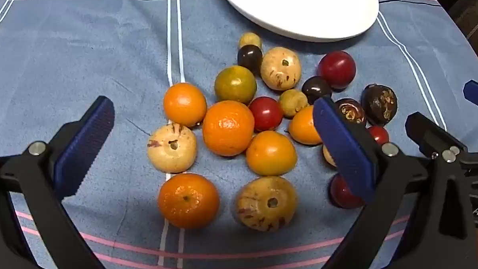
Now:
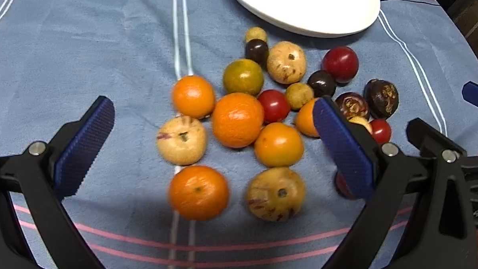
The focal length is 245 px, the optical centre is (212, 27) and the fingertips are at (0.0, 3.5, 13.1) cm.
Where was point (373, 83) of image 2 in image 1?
[371, 88]
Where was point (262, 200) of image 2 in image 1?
[252, 210]
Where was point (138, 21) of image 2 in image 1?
[131, 27]
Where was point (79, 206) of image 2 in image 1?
[73, 211]
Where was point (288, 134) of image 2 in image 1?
[280, 142]
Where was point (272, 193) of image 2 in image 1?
[262, 203]
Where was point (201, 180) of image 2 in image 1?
[190, 188]
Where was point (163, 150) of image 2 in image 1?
[153, 157]
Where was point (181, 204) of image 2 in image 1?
[170, 212]
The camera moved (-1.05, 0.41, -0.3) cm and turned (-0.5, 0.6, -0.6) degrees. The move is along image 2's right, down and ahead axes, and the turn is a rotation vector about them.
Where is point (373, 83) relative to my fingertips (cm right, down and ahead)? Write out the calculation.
In image 1: (371, 88)
Lens distortion: too large to triangulate
Estimated depth: about 22.0 cm
Right of the camera: about 17.6 cm
Down from the camera: about 6.1 cm
Offset = (right, down, depth) - fingertips = (17.6, 6.1, 22.0) - (0.0, 3.5, 13.1) = (17.6, 2.6, 8.9) cm
Between the fingers? no
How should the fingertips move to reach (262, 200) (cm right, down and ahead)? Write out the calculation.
In image 1: (252, 210)
Lens distortion: too large to triangulate
Estimated depth: about 13.9 cm
Right of the camera: about 3.6 cm
Down from the camera: about 12.2 cm
Offset = (right, down, depth) - fingertips = (3.6, 12.2, 13.9) - (0.0, 3.5, 13.1) = (3.6, 8.7, 0.8) cm
Between the fingers? no
